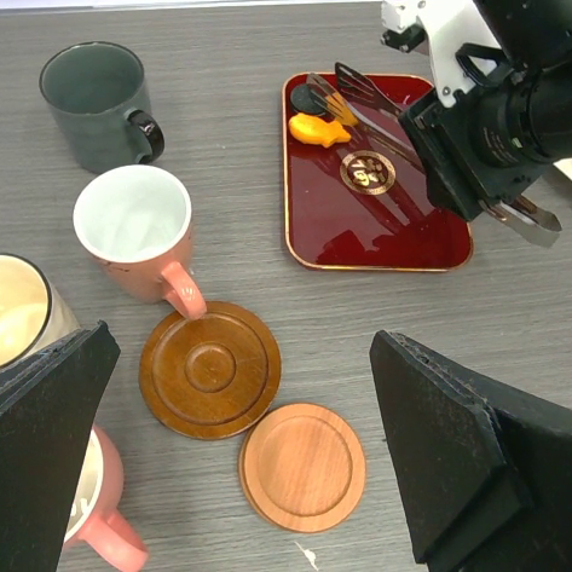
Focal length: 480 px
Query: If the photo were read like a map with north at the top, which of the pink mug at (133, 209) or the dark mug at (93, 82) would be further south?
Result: the pink mug
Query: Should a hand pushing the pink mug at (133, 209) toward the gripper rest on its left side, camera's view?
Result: yes
